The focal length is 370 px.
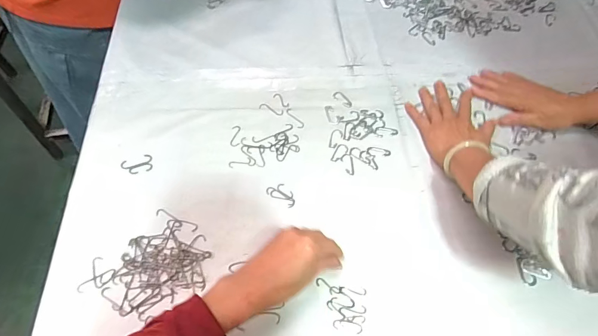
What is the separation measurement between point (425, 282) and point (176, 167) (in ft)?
1.22

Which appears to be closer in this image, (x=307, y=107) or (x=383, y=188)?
(x=383, y=188)

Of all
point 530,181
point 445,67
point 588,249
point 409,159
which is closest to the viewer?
point 588,249

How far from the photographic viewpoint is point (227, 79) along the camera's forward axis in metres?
0.63

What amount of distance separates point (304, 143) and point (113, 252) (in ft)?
0.97

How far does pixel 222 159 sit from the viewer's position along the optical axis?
54.9cm

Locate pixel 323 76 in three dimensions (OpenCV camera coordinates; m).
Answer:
(0.041, -0.155, 0.632)

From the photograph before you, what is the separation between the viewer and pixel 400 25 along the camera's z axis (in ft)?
2.28

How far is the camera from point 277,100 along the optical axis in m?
0.60

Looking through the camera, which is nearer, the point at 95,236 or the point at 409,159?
the point at 95,236

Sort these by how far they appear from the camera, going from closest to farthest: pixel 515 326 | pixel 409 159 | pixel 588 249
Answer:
1. pixel 588 249
2. pixel 515 326
3. pixel 409 159

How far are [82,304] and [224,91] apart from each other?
1.188 ft

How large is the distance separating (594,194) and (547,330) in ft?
0.83

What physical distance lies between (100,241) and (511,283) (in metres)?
0.53

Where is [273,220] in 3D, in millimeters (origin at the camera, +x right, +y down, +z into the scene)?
(-35, 70, 503)

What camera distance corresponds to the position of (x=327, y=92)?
2.020 feet

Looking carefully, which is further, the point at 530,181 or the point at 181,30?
the point at 181,30

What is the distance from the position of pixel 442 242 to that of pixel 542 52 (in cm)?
42.7

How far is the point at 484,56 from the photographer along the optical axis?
65.7cm

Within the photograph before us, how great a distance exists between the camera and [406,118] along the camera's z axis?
588mm

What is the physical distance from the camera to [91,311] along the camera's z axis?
17.26 inches

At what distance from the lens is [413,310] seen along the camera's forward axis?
1.494 ft

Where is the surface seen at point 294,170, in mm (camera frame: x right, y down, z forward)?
(-6, 3, 543)
